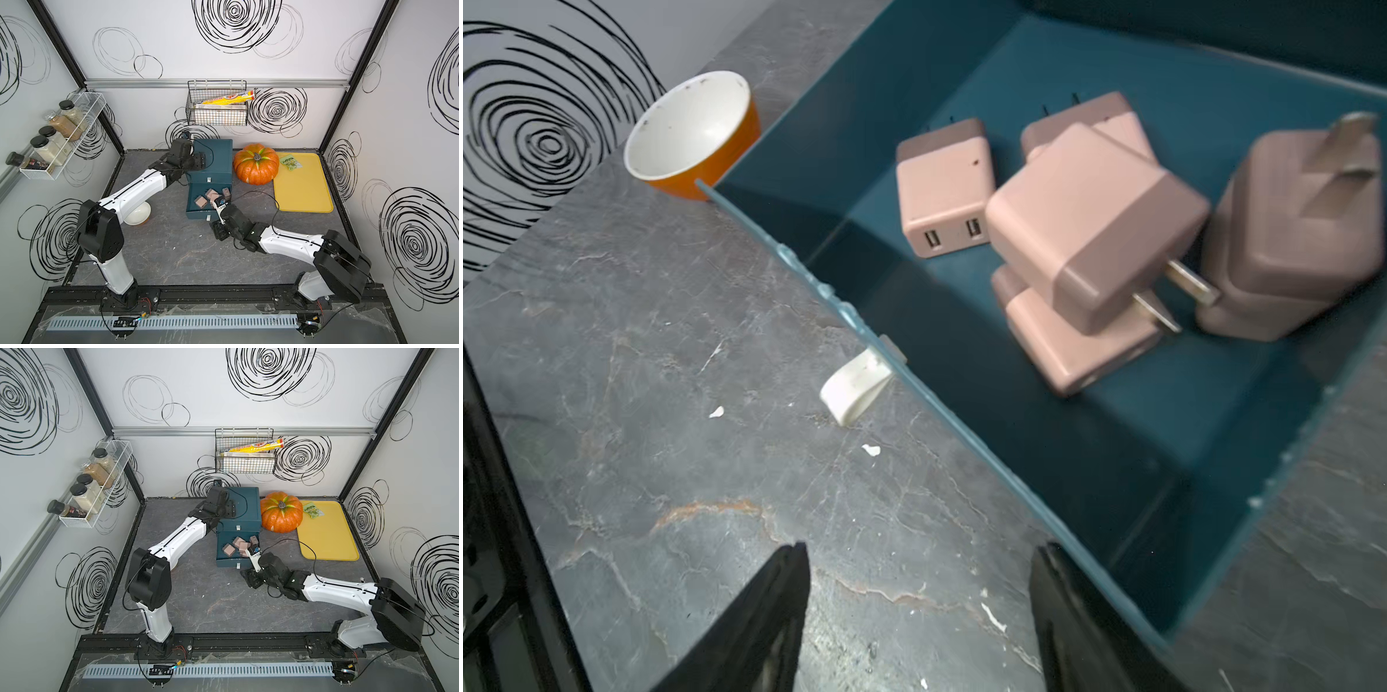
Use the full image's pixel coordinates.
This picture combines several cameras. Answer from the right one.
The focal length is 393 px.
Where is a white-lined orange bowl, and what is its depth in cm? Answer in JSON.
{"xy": [691, 132], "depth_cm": 36.3}
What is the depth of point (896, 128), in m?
0.20
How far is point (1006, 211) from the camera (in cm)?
11.6
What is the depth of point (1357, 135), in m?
0.09
